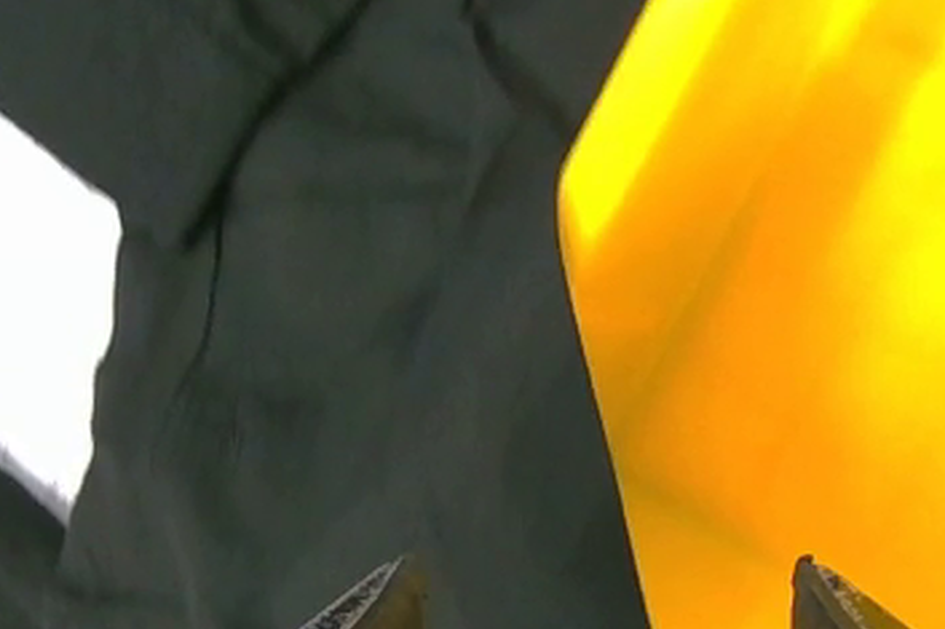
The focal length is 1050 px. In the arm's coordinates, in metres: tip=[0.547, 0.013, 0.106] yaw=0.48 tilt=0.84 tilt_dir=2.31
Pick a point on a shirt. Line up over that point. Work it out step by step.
Shirt: at (360, 335)
Going straight down, the gripper lands at: (648, 561)
Error right in the picture ≈ -0.083 m
Error up in the picture ≈ 0.041 m
Picture right, in the arm's axes = (cos(yaw), sin(yaw)) = (cos(0.48), sin(0.48)) = (0.887, 0.462)
Picture up, in the arm's axes = (-sin(yaw), cos(yaw)) = (-0.462, 0.887)
Move = error right × picture right + error up × picture up = -0.083 × (0.887, 0.462) + 0.041 × (-0.462, 0.887) = (-0.093, -0.002) m
Target = tip + move = (0.547, 0.013) + (-0.093, -0.002) = (0.454, 0.011) m
Length of the move = √((-0.093)² + (-0.002)²) = 0.093 m
Lined up before moving (within 0.02 m)? 0.093 ≥ 0.02, so no
